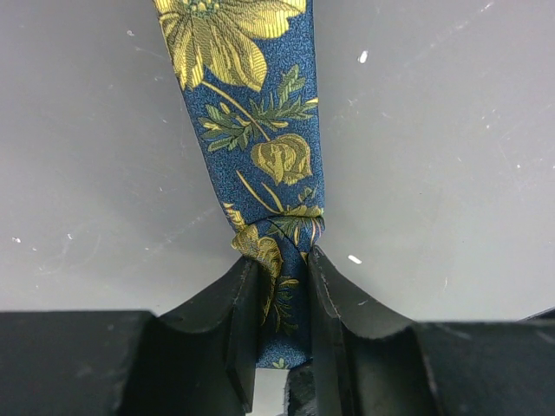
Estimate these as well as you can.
<question>Depth estimate for the spot at column 450, row 172, please. Give it in cm. Leave out the unit.</question>
<answer>12.7</answer>
<question>Let me know whether the spot at column 168, row 139 is farther from the camera than 5cm.</question>
<answer>Yep.</answer>
<question>Tell me if the spot at column 265, row 314 is nearer to the camera than 26cm.</question>
<answer>Yep.</answer>
<question>Depth to the spot at column 161, row 399, please. Give it in cm. Leave out the unit.</question>
<answer>3.7</answer>
<question>Where along the depth axis is the spot at column 289, row 152, counting from the camera? Give it in cm. Leave out the unit.</question>
<answer>10.8</answer>
